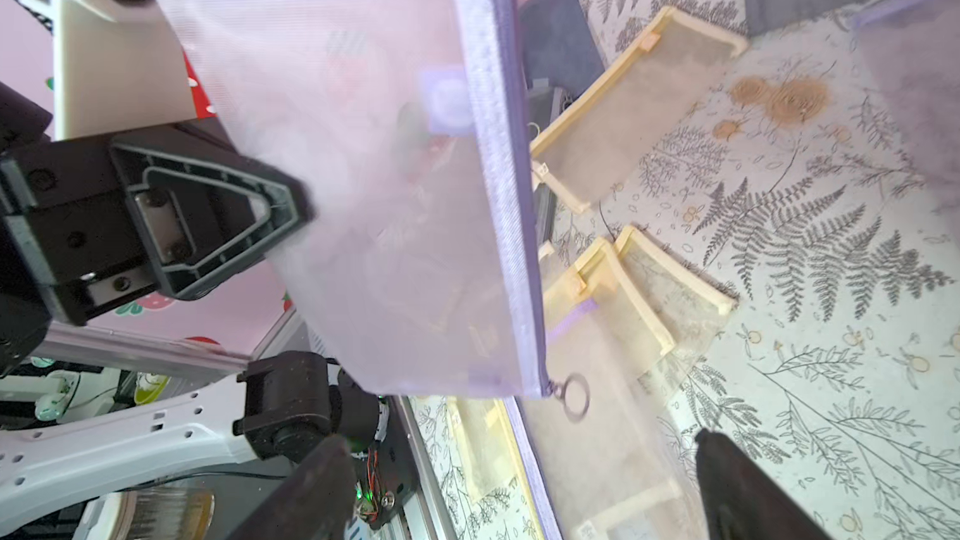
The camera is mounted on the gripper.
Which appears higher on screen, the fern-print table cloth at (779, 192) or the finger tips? the fern-print table cloth at (779, 192)
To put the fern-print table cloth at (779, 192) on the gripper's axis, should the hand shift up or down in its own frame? down
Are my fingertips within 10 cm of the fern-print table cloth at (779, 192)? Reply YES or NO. NO
